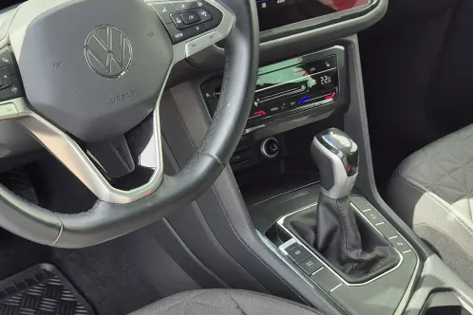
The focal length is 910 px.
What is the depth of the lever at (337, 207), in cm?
117.3
